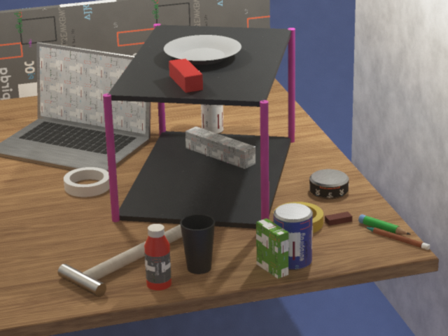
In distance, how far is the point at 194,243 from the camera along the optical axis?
2.17m

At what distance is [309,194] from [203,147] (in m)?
0.30

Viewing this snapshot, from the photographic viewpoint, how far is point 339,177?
8.181ft

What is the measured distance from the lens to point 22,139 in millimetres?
2777

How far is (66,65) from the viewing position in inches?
110.81

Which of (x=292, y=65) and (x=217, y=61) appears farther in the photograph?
(x=292, y=65)

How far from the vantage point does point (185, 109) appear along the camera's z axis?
9.706 ft

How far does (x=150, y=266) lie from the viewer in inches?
84.03

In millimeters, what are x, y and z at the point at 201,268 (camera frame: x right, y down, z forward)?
(-42, 191, 2197)

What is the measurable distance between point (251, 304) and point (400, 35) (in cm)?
88.4

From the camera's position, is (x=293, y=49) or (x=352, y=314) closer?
(x=293, y=49)

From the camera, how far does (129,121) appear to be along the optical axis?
277.8 centimetres

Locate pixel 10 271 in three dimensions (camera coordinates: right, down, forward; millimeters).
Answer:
(-413, 199, 2230)

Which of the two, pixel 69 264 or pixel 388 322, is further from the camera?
pixel 388 322

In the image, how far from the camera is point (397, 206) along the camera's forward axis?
3127 millimetres

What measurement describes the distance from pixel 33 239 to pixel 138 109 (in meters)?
0.54

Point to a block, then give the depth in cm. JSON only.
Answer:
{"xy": [338, 218], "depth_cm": 236.9}

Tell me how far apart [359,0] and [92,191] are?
3.558 feet
